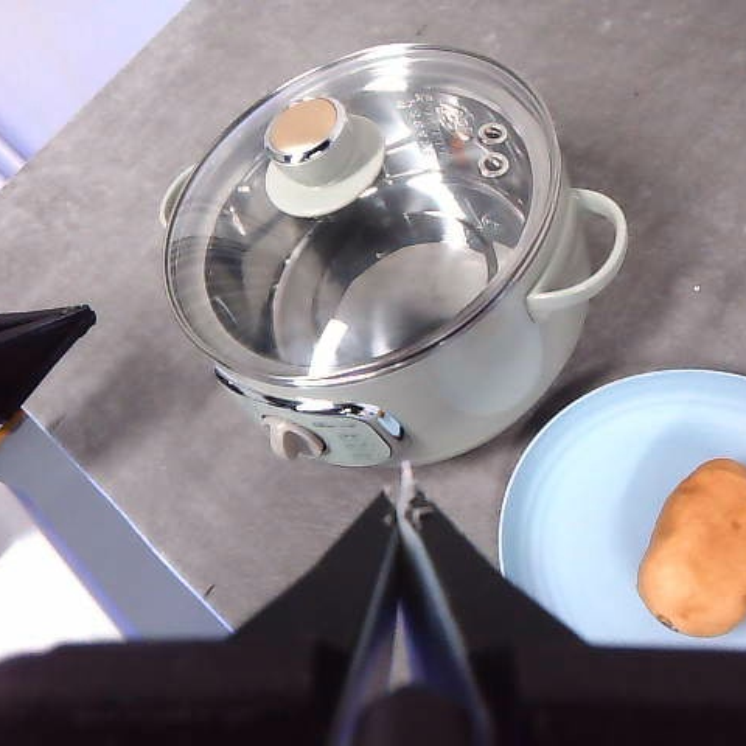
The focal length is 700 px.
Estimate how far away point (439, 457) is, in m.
0.426
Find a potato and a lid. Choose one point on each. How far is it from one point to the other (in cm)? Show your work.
Potato: at (709, 563), depth ≈ 32.8 cm
Lid: at (274, 263), depth ≈ 49.9 cm
Offset across the image ≈ 28.7 cm
Depth offset = 49.9 - 32.8 = 17.1 cm
Distance = √(offset across the image² + depth offset²) = √(28.7² + 17.1²) = 33.4 cm
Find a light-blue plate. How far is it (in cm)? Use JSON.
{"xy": [592, 482], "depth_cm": 41.4}
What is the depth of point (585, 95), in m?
0.566
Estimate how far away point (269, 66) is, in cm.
72.5
